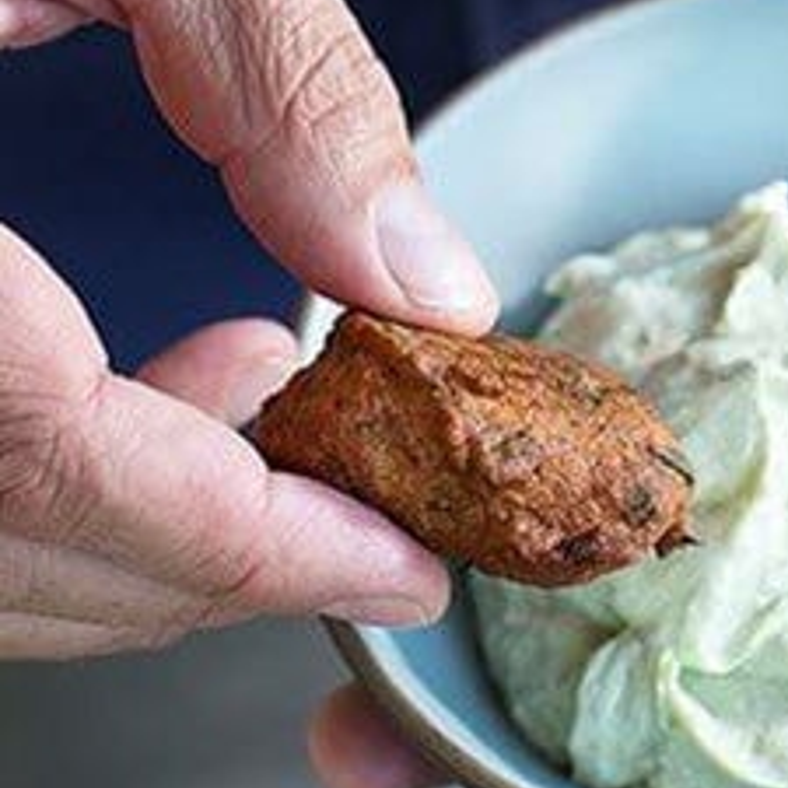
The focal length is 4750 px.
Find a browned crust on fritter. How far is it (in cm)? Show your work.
Location: (485, 450)
Edge pixels: (281, 390), (684, 509)
Apparent size = √((684 − 281)² + (509 − 390)²) = 420 px
Actual size ≈ 4.9 cm
Distance = focal length × actual size ÷ apparent size = 4750 × 4.9 ÷ 420 = 55.4 cm
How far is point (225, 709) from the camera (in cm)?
75.0
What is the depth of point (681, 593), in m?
0.579
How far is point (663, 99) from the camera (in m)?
0.645
